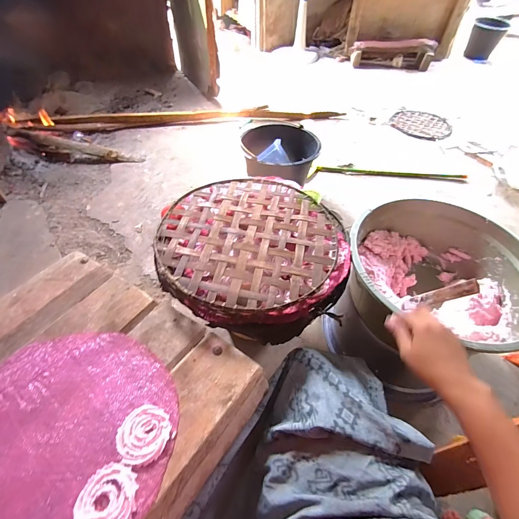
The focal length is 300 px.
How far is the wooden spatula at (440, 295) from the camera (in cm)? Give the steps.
Edges: (402, 310), (479, 284)
Physical size ≈ 14.5 cm
Size in pixels = √((479 − 402)² + (310 − 284)²) = 81 px
Distance = focal length × physical size ÷ size in pixels = 300 × 14.5 ÷ 81 = 53.7 cm
